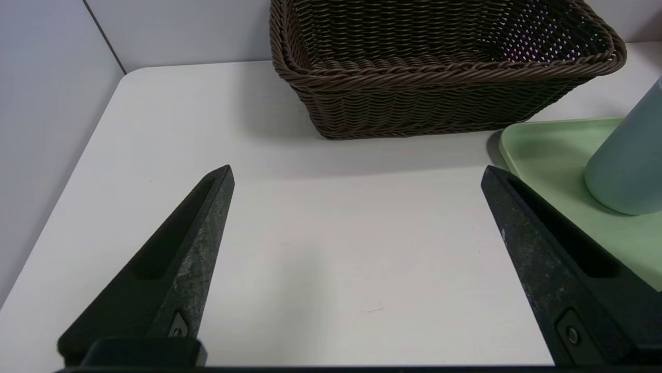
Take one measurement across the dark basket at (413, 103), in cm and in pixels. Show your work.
Physical span ≈ 27.4 cm
Edge pixels: (274, 69), (619, 69)
Span in the image = 619 − 274 = 345 px
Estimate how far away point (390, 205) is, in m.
0.297
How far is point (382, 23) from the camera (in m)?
0.393
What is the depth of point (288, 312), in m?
0.244
